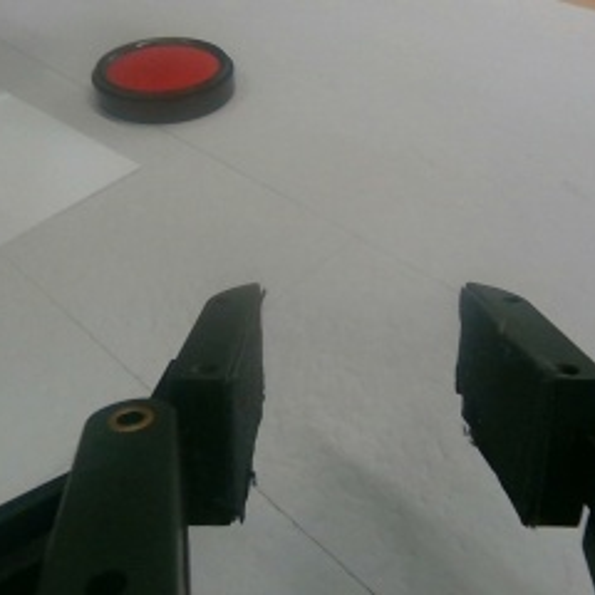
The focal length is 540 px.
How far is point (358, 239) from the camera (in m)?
0.198
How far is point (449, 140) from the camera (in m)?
0.246
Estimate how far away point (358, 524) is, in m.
0.128
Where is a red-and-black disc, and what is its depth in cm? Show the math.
Pixel: (162, 80)
Edges: (92, 80), (231, 80)
Size in the image = 231 - 92 = 139 px
Actual size ≈ 6.6 cm
Depth = focal length · actual size / size in the image = 540 · 6.6 / 139 = 25.6 cm
